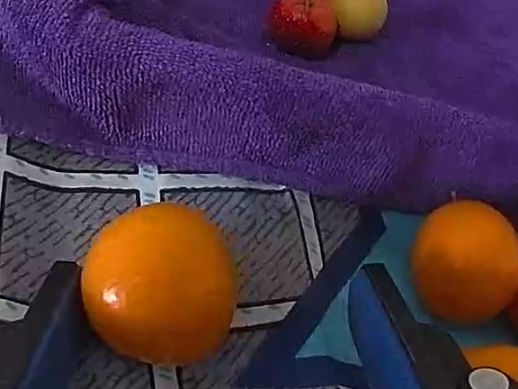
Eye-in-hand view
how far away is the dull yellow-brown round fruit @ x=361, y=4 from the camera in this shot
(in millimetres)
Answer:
188 mm
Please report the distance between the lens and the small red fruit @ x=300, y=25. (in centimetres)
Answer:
17.8 cm
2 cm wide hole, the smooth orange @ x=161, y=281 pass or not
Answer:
no
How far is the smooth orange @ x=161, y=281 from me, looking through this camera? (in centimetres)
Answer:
10.1 cm
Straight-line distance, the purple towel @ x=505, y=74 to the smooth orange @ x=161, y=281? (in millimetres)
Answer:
181 mm
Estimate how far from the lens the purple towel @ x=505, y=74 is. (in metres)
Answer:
0.213 m
